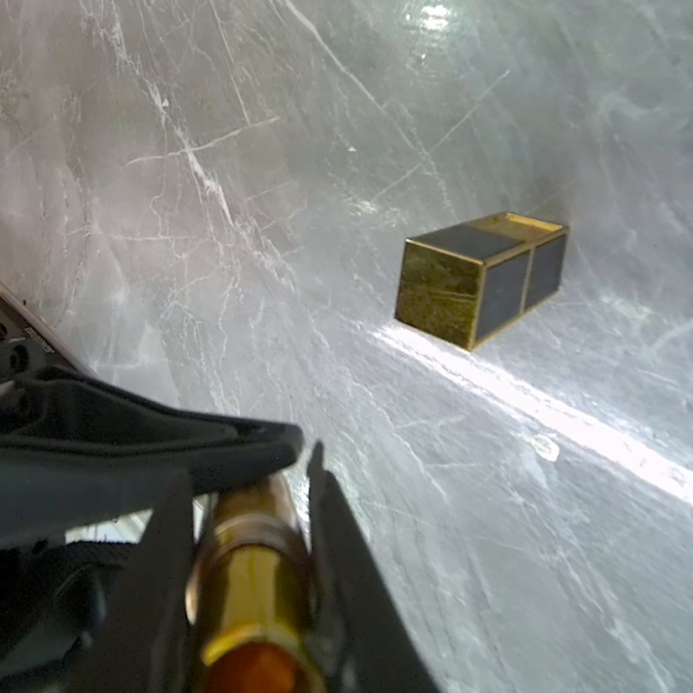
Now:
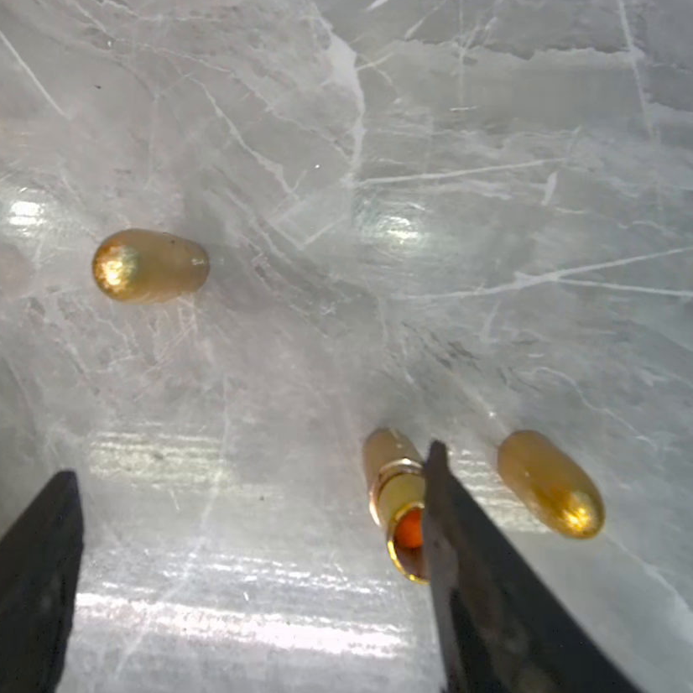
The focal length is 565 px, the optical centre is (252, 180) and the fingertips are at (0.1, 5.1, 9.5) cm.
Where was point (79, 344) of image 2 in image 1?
[658, 5]
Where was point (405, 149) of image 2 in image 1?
out of view
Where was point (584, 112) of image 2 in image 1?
out of view
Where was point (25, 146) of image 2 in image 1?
out of view
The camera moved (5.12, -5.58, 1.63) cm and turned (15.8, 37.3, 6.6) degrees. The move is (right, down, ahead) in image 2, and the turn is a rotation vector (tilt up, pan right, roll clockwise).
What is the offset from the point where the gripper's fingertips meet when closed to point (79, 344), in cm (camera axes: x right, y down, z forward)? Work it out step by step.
In image 1: (658, 5)
Lens distortion: small, but non-square pixels can throw off triangulation
Depth: about 20.5 cm
Right of the camera: about -6.3 cm
Down from the camera: about 5.6 cm
From the fingertips = (right, down, depth) - fingertips = (-6.3, 5.6, 20.5) - (0.1, 5.1, 9.5) = (-6.4, 0.5, 11.0) cm
Would the fingertips close on that exact spot? no
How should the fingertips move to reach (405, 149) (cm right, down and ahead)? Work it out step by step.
In image 1: out of view, so can't triangulate
Depth: about 20.2 cm
Right of the camera = (x - centre x) * depth / focal length = (405 - 252) * 20.2 / 565 = 5.5 cm
Down from the camera = (y - centre y) * depth / focal length = (149 - 180) * 20.2 / 565 = -1.1 cm
From the fingertips = (right, down, depth) - fingertips = (5.5, -1.1, 20.2) - (0.1, 5.1, 9.5) = (5.4, -6.2, 10.7) cm
Would the fingertips close on that exact spot? no
